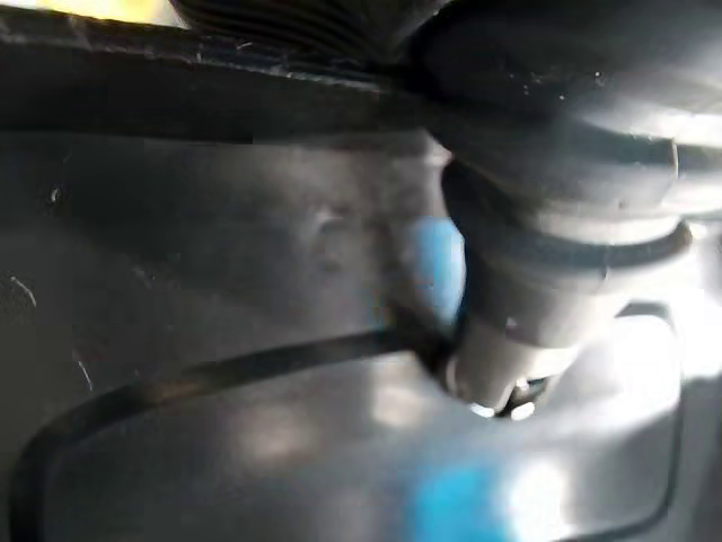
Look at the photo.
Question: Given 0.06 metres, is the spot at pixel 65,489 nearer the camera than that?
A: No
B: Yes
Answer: A: No

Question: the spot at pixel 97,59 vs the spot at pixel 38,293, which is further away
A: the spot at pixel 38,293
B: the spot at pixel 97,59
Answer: A: the spot at pixel 38,293

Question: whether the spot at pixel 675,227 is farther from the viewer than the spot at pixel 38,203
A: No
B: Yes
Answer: A: No

